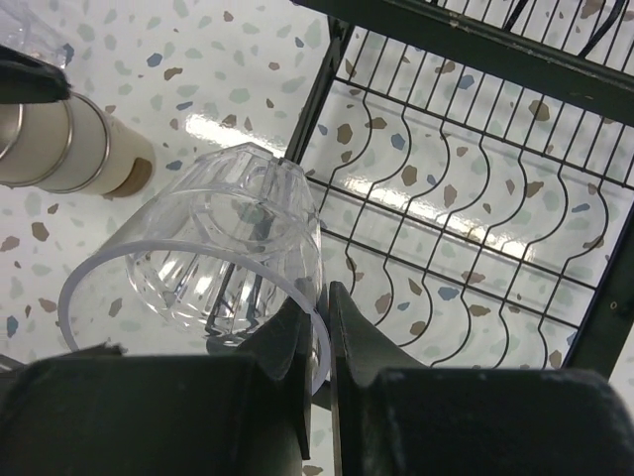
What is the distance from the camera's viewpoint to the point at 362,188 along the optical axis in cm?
35.9

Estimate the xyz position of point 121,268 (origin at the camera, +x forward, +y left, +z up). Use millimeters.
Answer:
(136, 71, -8)

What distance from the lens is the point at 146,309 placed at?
0.15m

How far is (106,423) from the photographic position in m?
0.03

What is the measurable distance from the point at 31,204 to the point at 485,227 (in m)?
0.44

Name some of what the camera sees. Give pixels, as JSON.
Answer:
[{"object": "black wire dish rack", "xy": [475, 228]}, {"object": "clear cup", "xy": [223, 258]}]

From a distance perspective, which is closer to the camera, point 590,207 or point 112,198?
point 590,207

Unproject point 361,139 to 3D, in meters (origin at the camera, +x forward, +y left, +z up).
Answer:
(0.359, -0.033, 0.096)

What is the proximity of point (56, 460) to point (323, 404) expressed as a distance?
0.31 m

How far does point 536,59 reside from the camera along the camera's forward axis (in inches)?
4.32

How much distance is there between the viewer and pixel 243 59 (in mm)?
365

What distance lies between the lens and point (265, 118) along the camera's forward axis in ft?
1.20

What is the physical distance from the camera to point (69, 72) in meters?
0.38

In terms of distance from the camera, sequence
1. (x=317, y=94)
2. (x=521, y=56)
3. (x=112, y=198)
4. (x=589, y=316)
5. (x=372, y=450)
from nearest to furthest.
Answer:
(x=372, y=450) < (x=521, y=56) < (x=317, y=94) < (x=589, y=316) < (x=112, y=198)

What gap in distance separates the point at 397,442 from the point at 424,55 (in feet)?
1.26

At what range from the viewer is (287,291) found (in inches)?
4.64

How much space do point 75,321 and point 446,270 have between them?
30.2cm
